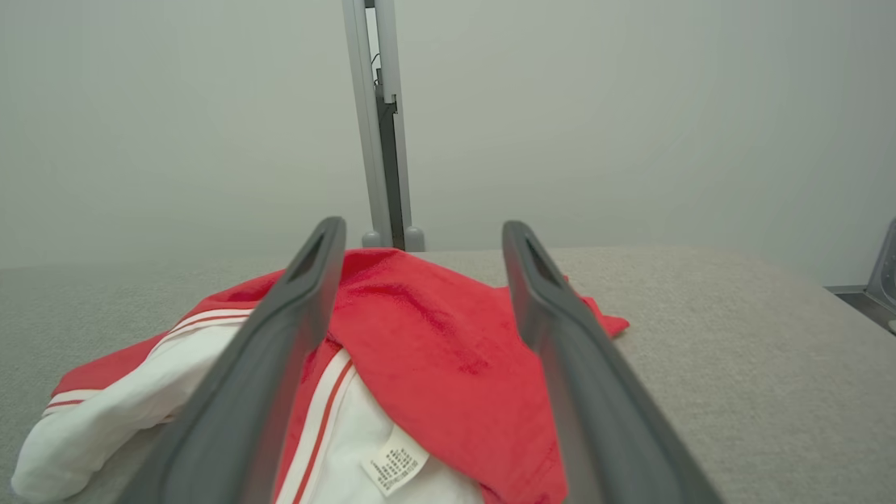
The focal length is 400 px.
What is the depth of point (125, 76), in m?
0.70
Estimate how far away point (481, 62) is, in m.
0.67
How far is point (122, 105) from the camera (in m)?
0.72
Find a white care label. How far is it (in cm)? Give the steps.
Pixel: (392, 466)
Endpoints: (379, 450), (410, 478)
Span in pixels = sqrt((410 - 379)^2 + (478 - 450)^2) = 42 px
True span: about 2.1 cm
Depth = focal length * true span / span in pixels = 400 * 2.1 / 42 = 20.0 cm
